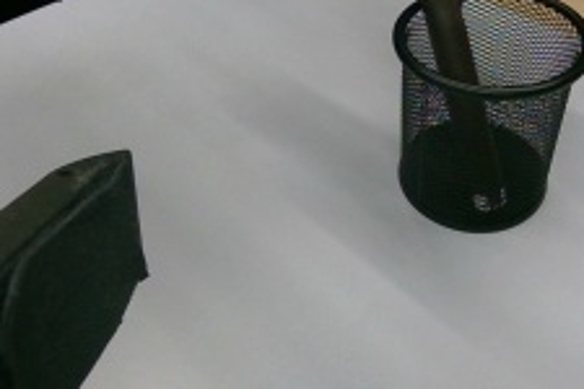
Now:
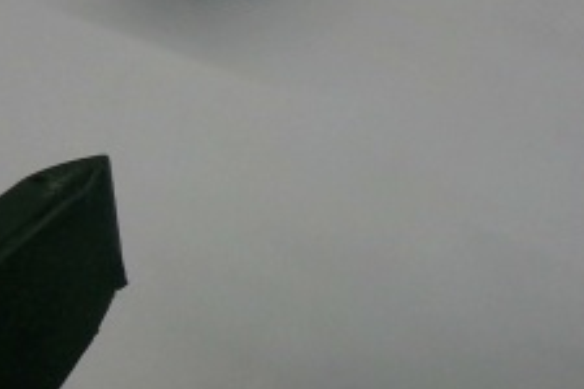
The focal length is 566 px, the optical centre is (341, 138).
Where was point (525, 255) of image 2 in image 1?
out of view
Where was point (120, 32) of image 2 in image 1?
[356, 253]
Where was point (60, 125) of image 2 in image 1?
[309, 365]
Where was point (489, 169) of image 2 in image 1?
out of view
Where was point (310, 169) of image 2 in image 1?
out of view
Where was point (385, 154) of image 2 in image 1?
out of view
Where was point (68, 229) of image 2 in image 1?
on the gripper
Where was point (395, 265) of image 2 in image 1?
out of view
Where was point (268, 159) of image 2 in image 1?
out of view
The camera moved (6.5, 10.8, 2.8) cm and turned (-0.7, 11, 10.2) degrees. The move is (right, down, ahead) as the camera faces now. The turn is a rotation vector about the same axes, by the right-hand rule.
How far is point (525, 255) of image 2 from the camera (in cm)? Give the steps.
Match in image 1: out of view, so can't triangulate
Estimated depth ≈ 16.8 cm
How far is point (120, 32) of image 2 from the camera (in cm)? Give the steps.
Match in image 1: (356, 253)
Lens distortion: small
With the camera's turn undone = (356, 253) rotated by (0.7, -11, -10.2) degrees = (267, 252)
Shift in y = 252 − 32 = 220 px
Pixels from centre = 252 − 138 = 114 px
Depth = (focal length × move down − pixels from centre × move ahead) / shift = (566 × 10.8 − 114 × 2.8) / 220 = (6112.8 − 319.2) / 220 = 5793.6 / 220 = 26.3 cm
